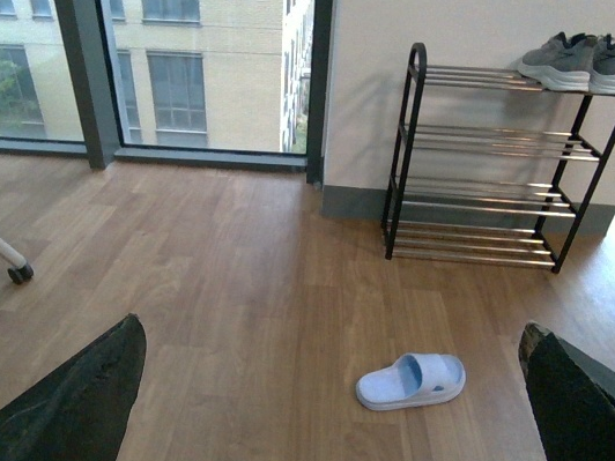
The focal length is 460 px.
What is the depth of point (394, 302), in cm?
107.6
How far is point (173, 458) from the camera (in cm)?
73.7
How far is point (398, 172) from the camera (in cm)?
129.2
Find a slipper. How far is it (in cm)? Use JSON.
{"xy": [422, 379], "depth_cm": 82.0}
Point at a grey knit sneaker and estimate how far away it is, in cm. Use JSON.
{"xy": [561, 64], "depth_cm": 95.2}
